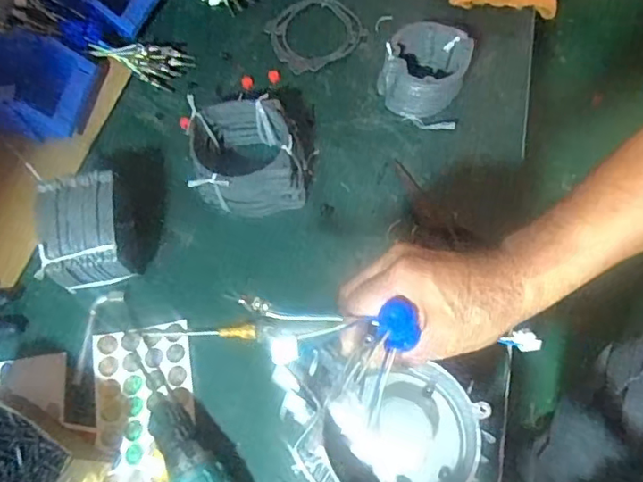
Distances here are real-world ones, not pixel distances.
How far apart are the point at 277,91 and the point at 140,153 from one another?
0.658 feet

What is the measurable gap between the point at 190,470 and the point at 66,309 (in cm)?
25.3

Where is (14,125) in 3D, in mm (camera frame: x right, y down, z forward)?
(-369, -139, 679)

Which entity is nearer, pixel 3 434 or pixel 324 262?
pixel 3 434

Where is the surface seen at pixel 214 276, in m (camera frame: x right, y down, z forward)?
(-0.127, 0.042, 0.671)

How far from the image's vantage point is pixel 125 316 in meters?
0.641

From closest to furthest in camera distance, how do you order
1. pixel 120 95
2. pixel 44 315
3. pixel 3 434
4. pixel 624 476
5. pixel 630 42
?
1. pixel 3 434
2. pixel 44 315
3. pixel 120 95
4. pixel 624 476
5. pixel 630 42

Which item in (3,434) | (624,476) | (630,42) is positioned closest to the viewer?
(3,434)

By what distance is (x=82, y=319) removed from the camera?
0.649 m

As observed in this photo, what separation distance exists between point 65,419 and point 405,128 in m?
0.528

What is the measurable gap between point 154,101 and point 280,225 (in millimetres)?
262

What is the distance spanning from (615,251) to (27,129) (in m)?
0.651

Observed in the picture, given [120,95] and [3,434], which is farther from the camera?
[120,95]

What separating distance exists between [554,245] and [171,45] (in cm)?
62.7

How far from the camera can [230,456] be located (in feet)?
1.882

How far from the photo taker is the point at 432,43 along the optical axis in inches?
28.98

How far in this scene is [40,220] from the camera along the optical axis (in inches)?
22.88

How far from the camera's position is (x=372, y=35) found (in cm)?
81.3

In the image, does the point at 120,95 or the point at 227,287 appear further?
the point at 120,95

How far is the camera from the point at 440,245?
0.679 m

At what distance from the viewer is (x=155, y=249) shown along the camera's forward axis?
26.76 inches

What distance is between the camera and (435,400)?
0.433 meters

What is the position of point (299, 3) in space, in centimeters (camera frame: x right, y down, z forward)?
(-3.2, -35.1, 83.3)
